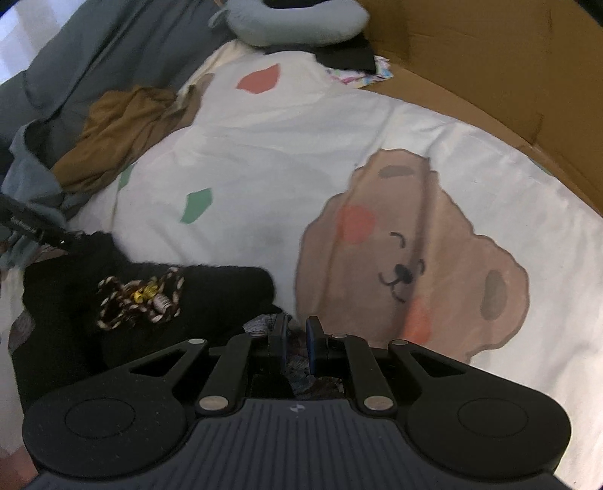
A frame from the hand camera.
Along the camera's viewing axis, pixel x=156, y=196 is 13.4 in out.
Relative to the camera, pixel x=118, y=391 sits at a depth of 2.1 in.
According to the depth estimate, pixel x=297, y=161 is 11.6 in from the camera.
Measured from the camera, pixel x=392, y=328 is 6.7 in away.
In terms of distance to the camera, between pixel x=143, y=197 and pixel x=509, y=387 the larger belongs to pixel x=143, y=197.
